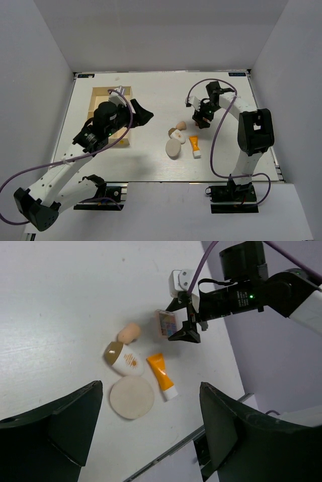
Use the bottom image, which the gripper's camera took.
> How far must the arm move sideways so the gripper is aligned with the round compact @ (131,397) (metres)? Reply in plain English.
Centering the tool tip on the round compact @ (131,397) calls for a sideways translation of 0.045 m left.
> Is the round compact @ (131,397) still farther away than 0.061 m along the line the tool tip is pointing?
yes
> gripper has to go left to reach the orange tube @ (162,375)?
no
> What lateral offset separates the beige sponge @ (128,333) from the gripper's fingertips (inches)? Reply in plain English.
The side offset from the fingertips to the beige sponge @ (128,333) works out to 2.3 in left.
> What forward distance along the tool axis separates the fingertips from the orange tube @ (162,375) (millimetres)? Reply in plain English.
The fingertips would come level with the orange tube @ (162,375) after a forward move of 196 mm.
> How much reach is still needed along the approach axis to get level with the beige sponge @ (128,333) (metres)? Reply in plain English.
In the gripper's forward direction, the gap from the tips to the beige sponge @ (128,333) measures 0.237 m.
